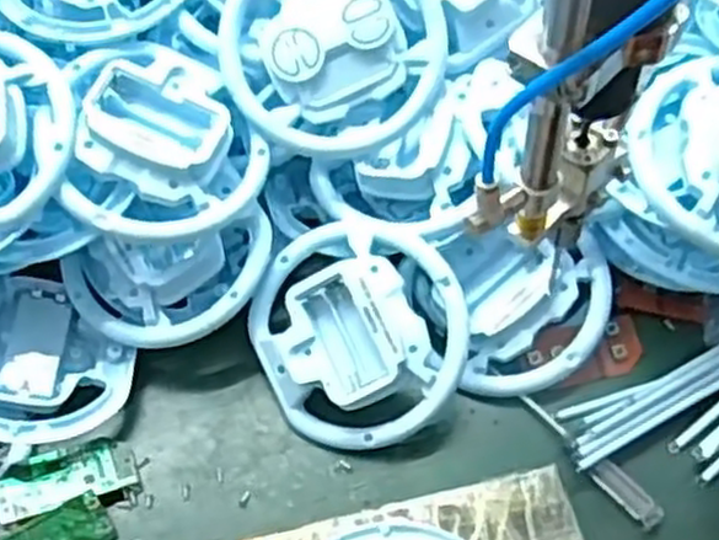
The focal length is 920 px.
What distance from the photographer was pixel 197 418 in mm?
443

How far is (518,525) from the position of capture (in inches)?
15.35

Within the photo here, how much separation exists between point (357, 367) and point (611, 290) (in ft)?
0.432

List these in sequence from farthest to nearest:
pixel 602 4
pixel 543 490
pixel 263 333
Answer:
1. pixel 263 333
2. pixel 543 490
3. pixel 602 4

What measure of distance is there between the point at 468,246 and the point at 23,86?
220mm

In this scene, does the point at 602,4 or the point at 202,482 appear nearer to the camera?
the point at 602,4

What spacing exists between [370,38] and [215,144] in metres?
0.088

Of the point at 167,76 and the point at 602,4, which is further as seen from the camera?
the point at 167,76

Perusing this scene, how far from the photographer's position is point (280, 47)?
1.423ft

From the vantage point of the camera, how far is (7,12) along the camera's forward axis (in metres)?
0.445

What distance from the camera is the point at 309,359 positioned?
42.2cm

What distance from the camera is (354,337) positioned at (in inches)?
16.67

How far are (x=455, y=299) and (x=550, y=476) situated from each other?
90 mm

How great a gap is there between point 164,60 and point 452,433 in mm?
223

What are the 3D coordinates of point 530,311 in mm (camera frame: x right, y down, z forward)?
(81, 20, 438)

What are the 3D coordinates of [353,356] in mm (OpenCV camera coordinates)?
(-3, 40, 422)

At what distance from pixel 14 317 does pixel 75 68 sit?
0.122 m

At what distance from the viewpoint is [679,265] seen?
0.438 meters

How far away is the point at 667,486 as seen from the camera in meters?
0.425

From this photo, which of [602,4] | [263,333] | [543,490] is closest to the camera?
[602,4]

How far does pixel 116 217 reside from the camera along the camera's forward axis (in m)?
0.407

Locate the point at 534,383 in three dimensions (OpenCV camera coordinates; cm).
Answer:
(8.4, 5.5, 44.0)

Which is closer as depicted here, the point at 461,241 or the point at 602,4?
the point at 602,4
